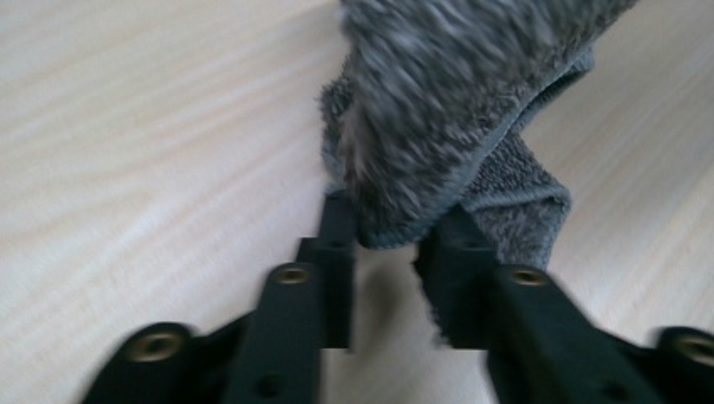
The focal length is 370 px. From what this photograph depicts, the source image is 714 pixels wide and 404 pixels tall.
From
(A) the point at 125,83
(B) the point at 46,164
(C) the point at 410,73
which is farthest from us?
(A) the point at 125,83

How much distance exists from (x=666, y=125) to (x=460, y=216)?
146 mm

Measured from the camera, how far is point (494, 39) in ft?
0.233

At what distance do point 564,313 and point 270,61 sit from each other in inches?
6.21

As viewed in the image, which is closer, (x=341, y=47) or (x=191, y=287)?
(x=191, y=287)

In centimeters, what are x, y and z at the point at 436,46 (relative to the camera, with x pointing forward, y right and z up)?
(7.3, 1.6, 3.1)

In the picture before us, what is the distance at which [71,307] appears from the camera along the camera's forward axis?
4.42 inches

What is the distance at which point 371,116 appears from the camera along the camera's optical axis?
81mm

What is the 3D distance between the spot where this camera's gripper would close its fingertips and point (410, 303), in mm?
28

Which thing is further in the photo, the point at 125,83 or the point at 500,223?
the point at 125,83

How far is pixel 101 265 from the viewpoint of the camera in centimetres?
11.9

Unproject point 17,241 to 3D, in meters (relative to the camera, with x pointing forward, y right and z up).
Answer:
(0.121, -0.113, -0.013)

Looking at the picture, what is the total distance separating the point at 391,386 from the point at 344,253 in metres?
0.056

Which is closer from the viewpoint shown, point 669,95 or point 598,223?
point 598,223

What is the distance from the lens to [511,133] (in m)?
0.144

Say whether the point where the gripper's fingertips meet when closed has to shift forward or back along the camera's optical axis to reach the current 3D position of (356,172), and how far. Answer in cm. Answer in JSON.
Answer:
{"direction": "back", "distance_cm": 2.2}

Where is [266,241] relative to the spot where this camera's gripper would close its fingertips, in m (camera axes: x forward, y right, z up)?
(0.013, -0.041, -0.006)

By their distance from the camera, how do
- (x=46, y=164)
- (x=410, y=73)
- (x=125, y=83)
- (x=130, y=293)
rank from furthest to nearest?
(x=125, y=83)
(x=46, y=164)
(x=130, y=293)
(x=410, y=73)

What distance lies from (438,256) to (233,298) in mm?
71

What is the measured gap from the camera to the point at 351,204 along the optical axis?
3.79 inches

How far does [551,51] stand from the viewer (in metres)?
0.073

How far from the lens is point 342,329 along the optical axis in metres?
0.079

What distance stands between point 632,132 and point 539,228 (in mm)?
90

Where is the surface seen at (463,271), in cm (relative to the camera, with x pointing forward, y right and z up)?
(7.7, 2.2, -1.5)

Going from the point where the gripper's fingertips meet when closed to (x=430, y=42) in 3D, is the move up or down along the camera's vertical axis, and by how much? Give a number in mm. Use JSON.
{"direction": "up", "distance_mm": 40}

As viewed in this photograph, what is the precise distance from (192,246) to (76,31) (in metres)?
0.132

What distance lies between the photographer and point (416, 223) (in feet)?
0.290
